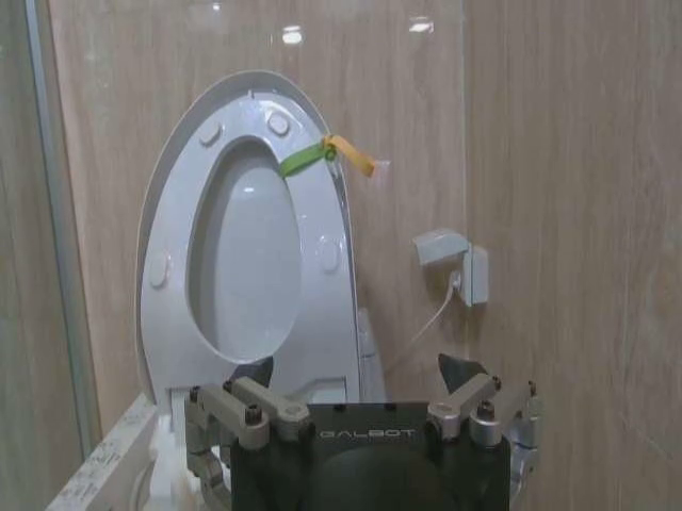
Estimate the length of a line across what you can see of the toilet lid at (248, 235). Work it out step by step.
Actual size ≈ 37.0 cm
Edge pixels: (139, 238), (349, 233)
Size in the image = √((349 - 139)² + (238 - 233)²) = 210 px
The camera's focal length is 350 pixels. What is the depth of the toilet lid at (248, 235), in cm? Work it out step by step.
Depth = focal length · actual size / size in the image = 350 · 37.0 / 210 = 61.7 cm
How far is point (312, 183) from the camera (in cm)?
60.0
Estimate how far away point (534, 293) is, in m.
0.575
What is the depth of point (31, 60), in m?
0.855
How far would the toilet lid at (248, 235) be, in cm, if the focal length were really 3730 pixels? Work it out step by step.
Depth = focal length · actual size / size in the image = 3730 · 37.0 / 210 = 657.2 cm
